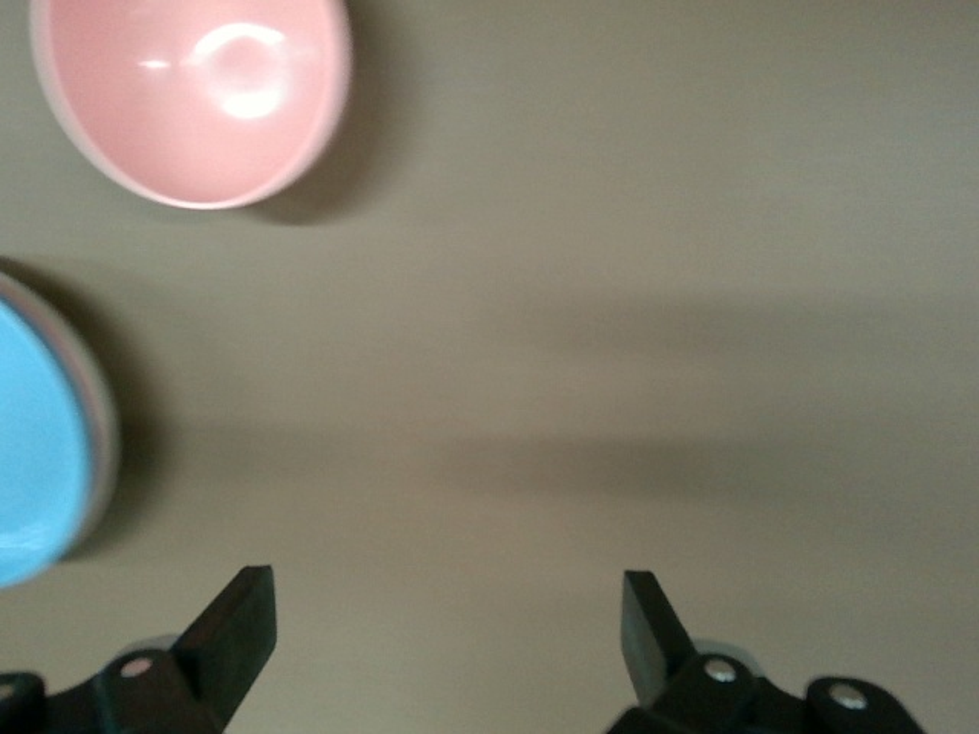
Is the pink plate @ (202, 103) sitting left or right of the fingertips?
The pink plate @ (202, 103) lies to the gripper's left.

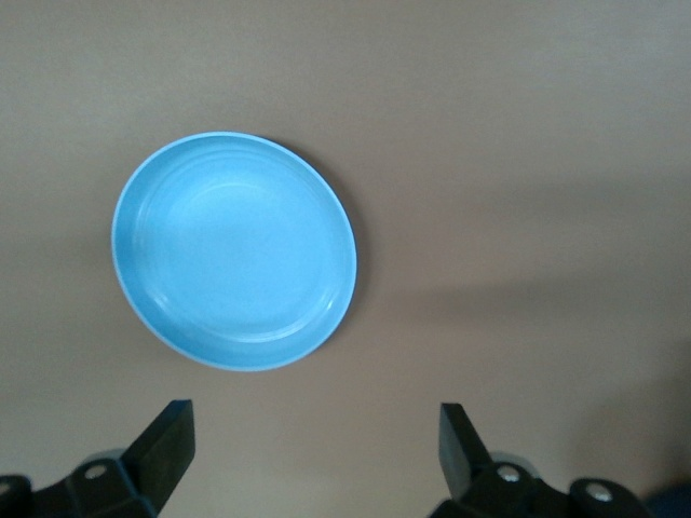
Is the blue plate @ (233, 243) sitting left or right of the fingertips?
The blue plate @ (233, 243) lies to the gripper's left.

